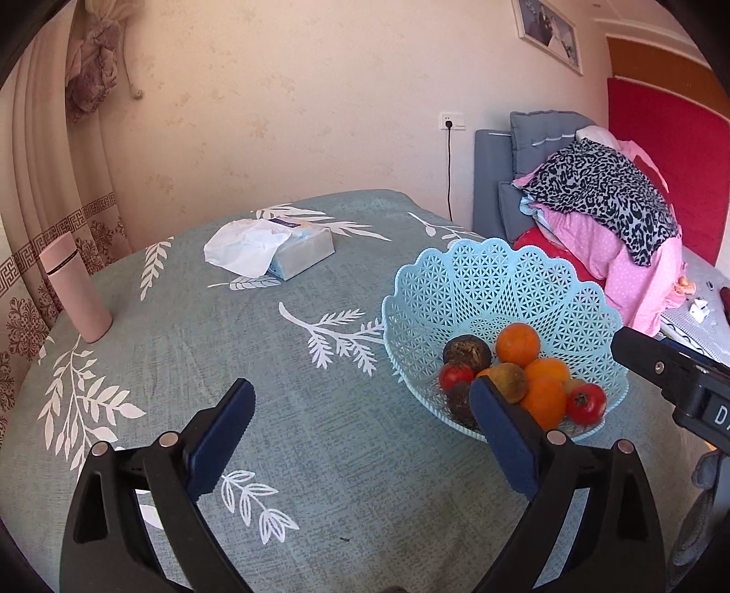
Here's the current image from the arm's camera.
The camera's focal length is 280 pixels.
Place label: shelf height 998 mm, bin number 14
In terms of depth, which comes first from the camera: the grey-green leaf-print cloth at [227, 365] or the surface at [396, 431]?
the surface at [396, 431]
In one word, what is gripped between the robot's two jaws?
Nothing
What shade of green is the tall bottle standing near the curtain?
It's pink, not green.
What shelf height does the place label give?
The label gives a shelf height of 998 mm.
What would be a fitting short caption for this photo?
Robot gripper above a bedroom table
